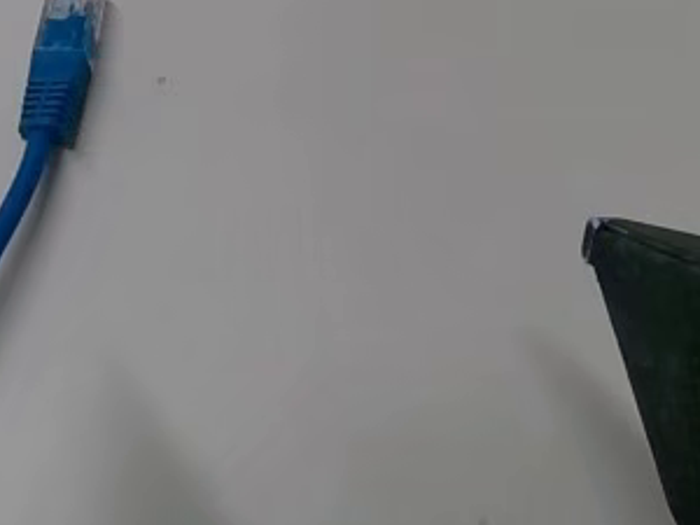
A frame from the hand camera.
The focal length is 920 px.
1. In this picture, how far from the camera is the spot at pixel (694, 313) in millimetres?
90 mm
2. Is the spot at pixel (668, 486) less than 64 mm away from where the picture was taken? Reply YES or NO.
NO
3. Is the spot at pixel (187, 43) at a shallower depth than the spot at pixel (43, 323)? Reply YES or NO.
NO
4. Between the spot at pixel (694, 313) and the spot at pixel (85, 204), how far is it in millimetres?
114 mm
